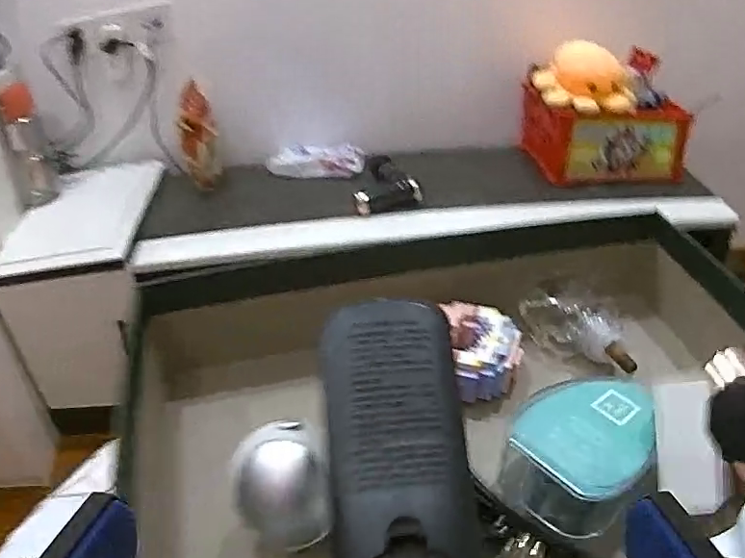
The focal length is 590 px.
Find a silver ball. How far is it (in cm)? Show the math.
Location: (285, 483)
Edge pixels: (274, 422), (285, 551)
Span in the image = sqrt((285 - 274)^2 + (551 - 422)^2) = 129 px
True span ≈ 4.5 cm
Distance = focal length * true span / span in the image = 590 * 4.5 / 129 = 20.6 cm
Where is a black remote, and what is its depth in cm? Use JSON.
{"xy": [405, 521], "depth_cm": 15.6}
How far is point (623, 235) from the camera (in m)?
0.308
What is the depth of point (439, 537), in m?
0.153
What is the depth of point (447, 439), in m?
0.173
